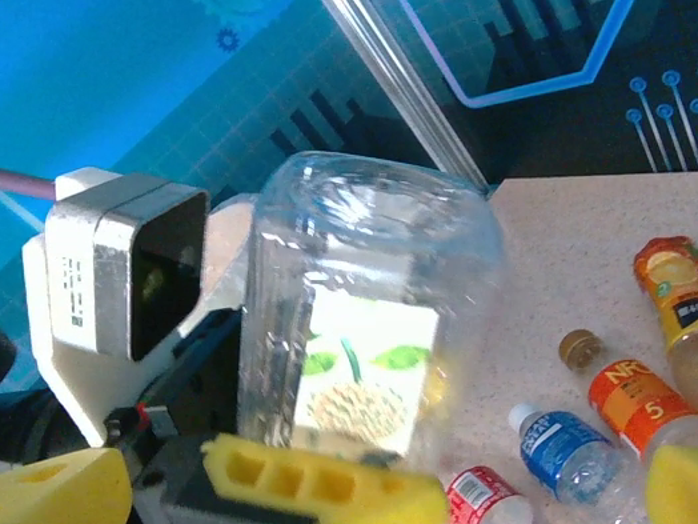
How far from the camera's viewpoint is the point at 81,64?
0.62m

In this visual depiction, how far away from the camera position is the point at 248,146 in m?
0.72

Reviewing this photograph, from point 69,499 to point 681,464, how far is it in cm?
9.5

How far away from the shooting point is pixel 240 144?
0.72 meters

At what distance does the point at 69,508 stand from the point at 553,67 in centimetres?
68.3

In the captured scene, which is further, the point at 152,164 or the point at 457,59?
the point at 457,59

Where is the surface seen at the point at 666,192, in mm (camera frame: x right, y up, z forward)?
(377, 83, 599)

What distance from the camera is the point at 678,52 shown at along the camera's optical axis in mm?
514

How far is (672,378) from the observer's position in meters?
0.41

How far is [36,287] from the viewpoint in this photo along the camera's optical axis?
0.13 meters

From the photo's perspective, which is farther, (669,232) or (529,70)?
(529,70)

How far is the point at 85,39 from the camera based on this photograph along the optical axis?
61.8cm

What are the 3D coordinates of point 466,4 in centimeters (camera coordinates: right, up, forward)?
(14.7, 32.0, 64.9)

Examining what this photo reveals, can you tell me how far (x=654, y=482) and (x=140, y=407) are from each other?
0.420 feet

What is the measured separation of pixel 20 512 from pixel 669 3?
0.61 m

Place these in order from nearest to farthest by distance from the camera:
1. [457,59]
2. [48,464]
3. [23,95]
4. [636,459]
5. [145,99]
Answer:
[48,464] → [636,459] → [23,95] → [145,99] → [457,59]

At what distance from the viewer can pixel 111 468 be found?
0.293 ft

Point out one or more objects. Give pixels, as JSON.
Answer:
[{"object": "clear bottle", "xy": [362, 315]}]
